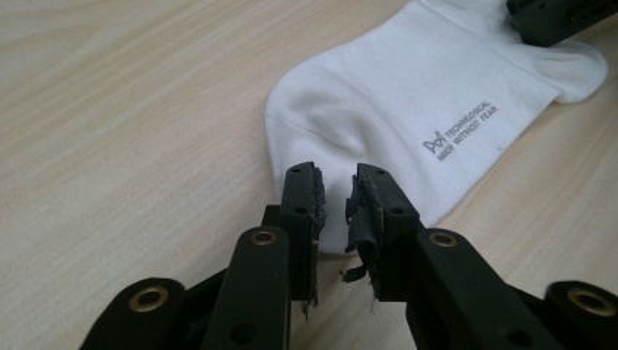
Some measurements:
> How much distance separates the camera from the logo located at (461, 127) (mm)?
Somewhere near 126 mm.
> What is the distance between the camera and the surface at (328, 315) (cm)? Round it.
Looks like 10 cm.
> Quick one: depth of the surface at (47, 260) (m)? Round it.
Around 0.10 m.
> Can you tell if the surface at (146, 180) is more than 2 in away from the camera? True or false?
true
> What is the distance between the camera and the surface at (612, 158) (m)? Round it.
Somewhere near 0.14 m.
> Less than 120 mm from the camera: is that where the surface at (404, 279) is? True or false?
true
